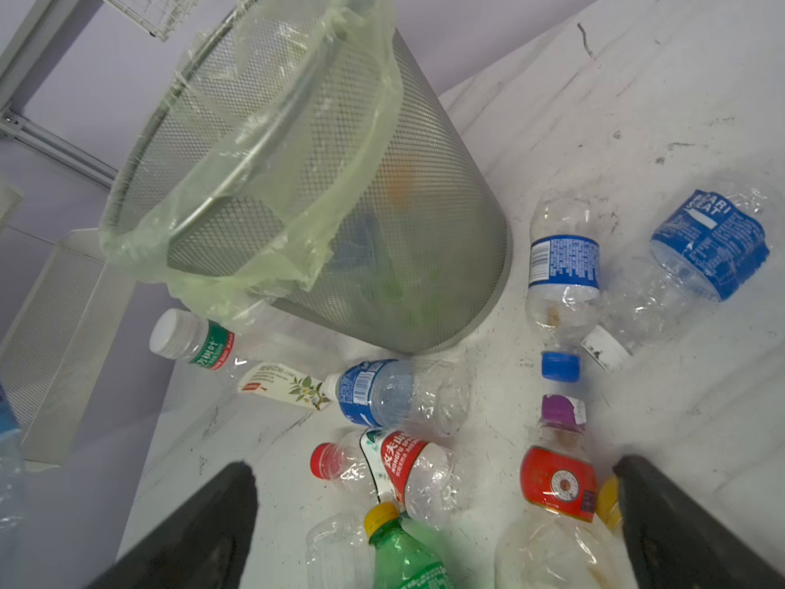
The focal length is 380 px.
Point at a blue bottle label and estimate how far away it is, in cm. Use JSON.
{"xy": [718, 238], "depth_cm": 26.0}
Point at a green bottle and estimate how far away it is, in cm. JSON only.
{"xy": [413, 585], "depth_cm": 28.0}
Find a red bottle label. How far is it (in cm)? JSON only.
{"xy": [556, 476], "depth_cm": 25.7}
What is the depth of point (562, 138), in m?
0.445
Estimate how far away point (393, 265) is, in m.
0.291
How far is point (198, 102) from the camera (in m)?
0.364
